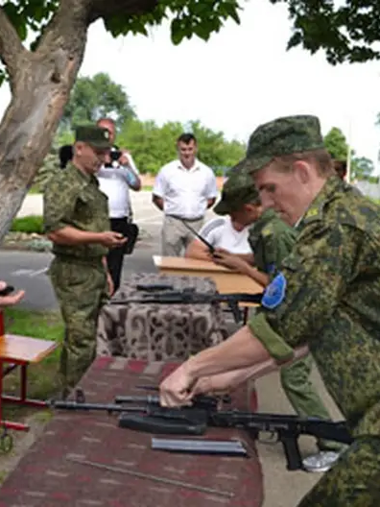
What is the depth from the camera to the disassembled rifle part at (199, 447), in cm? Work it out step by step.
Opposite edges: (150, 444), (246, 448)
Real span across the view ≈ 34.9 cm
Apparent span = √((246 − 150)² + (448 − 444)²) = 96 px
Focal length ≈ 720 px
Distance from the camera = focal length × real span / apparent span = 720 × 34.9 / 96 = 261.8 cm
